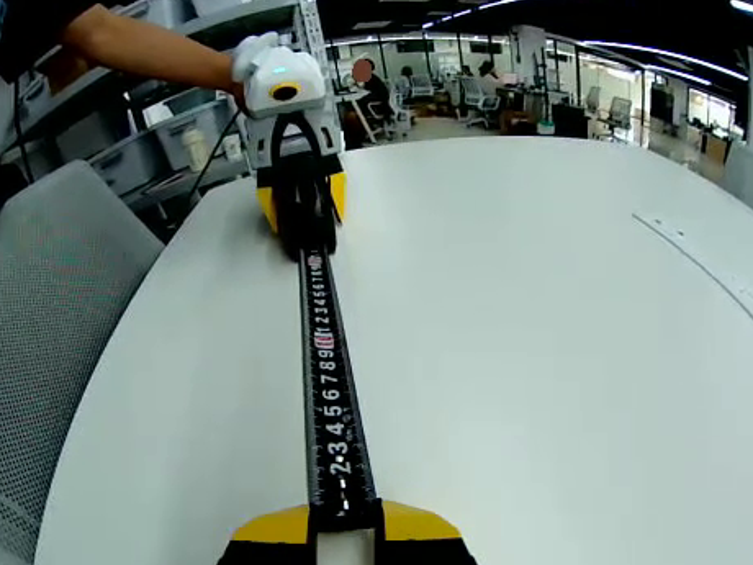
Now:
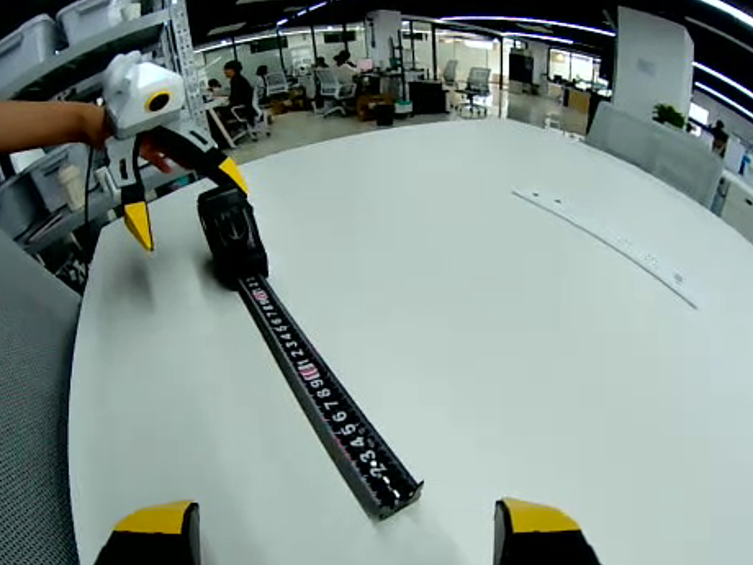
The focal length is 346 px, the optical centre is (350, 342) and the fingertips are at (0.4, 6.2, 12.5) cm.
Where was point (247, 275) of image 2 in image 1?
[312, 245]
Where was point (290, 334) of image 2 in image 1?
[325, 301]
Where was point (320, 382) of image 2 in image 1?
[329, 353]
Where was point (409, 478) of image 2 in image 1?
[370, 492]
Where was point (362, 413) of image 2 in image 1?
[357, 399]
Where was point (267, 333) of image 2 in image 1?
[303, 296]
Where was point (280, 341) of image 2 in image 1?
[310, 304]
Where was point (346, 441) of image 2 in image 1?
[322, 422]
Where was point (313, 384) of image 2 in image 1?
[321, 353]
